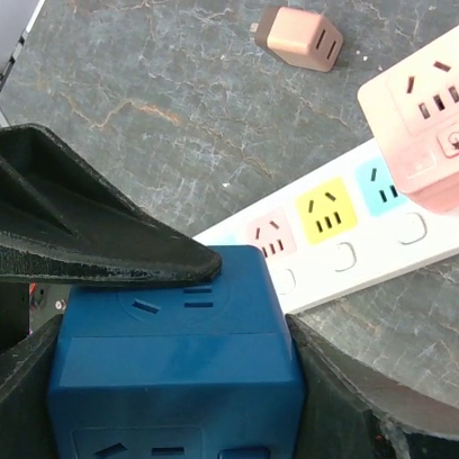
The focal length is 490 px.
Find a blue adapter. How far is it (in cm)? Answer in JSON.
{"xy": [176, 383], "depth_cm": 10.7}
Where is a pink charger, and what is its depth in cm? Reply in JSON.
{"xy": [453, 115], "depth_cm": 20.4}
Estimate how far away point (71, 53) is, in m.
0.532
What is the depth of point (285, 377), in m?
0.108
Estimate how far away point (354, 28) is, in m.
0.325
